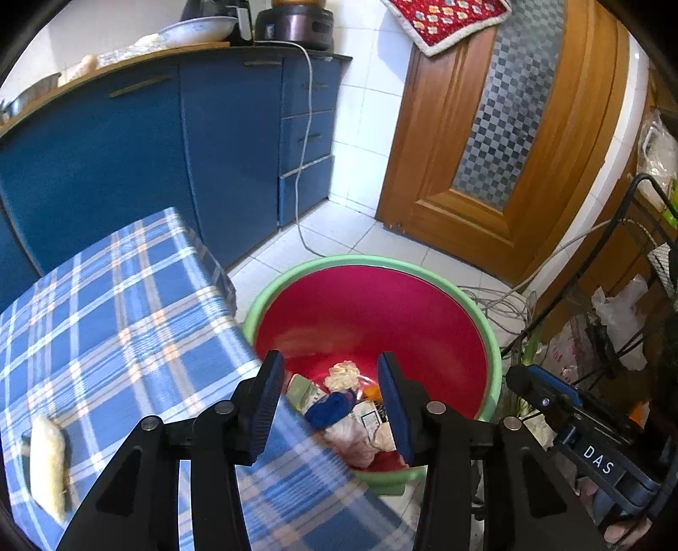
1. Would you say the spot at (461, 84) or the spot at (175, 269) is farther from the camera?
Farther: the spot at (461, 84)
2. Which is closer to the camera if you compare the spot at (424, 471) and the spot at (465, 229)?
The spot at (424, 471) is closest.
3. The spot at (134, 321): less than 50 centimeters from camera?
Yes.
